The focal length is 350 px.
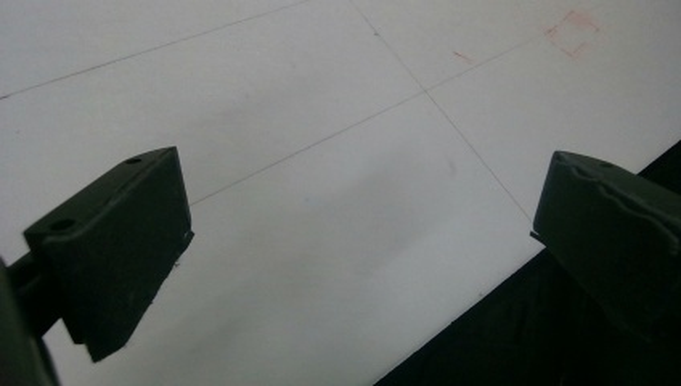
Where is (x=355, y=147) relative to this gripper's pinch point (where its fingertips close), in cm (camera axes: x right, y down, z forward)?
(0.3, -2.0, 7.8)

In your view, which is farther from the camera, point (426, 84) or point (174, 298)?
point (426, 84)

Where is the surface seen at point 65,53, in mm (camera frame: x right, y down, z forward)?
(-144, -73, 180)

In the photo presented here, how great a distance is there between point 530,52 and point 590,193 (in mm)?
208

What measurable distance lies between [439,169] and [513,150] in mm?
50

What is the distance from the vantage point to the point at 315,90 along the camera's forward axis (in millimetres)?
195

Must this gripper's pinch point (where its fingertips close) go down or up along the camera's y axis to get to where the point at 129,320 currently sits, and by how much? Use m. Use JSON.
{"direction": "down", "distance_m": 0.029}

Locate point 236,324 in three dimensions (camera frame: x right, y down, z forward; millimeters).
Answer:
(-43, 54, 144)

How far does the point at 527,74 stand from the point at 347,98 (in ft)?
0.41

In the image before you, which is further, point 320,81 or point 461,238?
point 320,81

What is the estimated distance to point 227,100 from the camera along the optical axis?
7.25 inches

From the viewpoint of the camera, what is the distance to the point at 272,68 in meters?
0.20

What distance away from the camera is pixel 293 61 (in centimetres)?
20.1

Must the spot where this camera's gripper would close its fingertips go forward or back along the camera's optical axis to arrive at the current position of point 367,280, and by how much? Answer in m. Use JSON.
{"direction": "forward", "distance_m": 0.051}

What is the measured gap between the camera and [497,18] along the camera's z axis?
0.798ft

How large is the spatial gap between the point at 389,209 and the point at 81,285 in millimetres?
136

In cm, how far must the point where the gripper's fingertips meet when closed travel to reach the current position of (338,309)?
7.1

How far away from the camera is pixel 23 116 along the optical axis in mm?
164

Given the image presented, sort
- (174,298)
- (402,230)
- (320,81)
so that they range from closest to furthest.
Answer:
(174,298), (402,230), (320,81)

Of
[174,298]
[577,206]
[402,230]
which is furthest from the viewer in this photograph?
[402,230]

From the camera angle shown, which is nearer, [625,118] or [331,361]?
[331,361]

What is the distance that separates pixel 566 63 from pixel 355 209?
0.19 m

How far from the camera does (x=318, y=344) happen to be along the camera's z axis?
0.14 m

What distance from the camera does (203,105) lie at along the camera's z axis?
0.18 metres

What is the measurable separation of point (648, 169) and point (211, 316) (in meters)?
0.26

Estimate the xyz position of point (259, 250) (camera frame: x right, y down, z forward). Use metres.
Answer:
(-0.037, 0.025, 0.157)

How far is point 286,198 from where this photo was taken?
0.17 m
